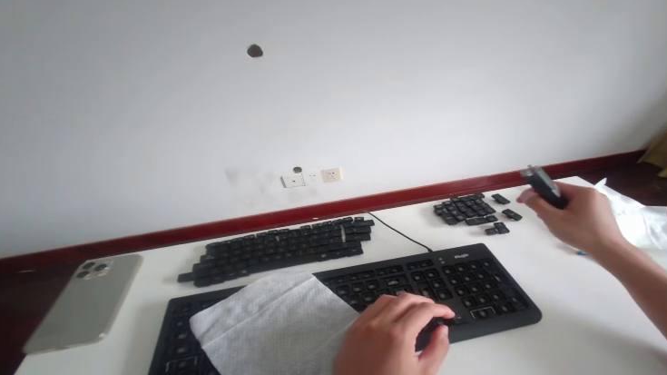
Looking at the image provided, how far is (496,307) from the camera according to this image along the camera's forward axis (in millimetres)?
285

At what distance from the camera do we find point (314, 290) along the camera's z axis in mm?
336

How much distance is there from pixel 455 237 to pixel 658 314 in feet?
0.788

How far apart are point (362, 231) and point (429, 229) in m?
0.109

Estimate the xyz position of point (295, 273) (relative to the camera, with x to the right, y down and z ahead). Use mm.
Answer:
(-51, 152, 370)

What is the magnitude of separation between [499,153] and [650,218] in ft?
3.287

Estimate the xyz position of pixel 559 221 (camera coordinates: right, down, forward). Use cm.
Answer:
(25.8, 4.9, 28.5)

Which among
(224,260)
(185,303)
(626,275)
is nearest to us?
(626,275)

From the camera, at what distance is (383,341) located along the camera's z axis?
21.7 cm

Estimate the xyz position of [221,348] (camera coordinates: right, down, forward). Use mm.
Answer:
(-120, 226, 288)

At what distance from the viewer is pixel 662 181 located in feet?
5.005

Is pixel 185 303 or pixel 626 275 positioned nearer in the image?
pixel 626 275

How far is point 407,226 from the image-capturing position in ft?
1.450

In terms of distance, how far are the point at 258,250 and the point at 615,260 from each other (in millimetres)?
449

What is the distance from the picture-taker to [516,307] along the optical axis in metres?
0.279

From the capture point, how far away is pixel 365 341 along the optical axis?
0.227 meters

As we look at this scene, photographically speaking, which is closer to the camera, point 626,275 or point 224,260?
point 626,275

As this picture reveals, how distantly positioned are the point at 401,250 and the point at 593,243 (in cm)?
23.0

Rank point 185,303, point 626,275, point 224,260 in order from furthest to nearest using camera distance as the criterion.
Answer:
1. point 224,260
2. point 185,303
3. point 626,275

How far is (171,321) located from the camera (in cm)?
33.2

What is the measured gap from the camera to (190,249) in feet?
1.500

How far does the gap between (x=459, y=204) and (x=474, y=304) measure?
0.239m
